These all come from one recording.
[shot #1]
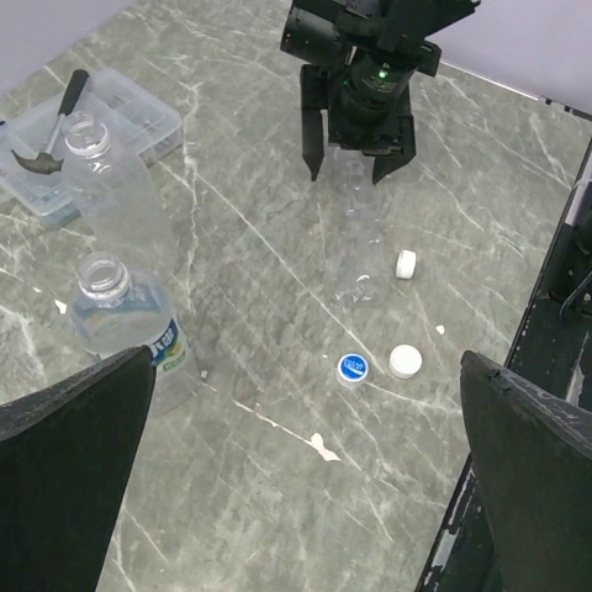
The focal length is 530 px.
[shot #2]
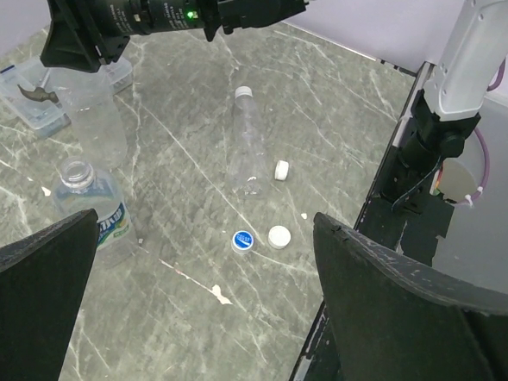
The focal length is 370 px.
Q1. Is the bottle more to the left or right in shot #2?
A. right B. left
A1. B. left

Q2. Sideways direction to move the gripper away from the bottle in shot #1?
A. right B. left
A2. A. right

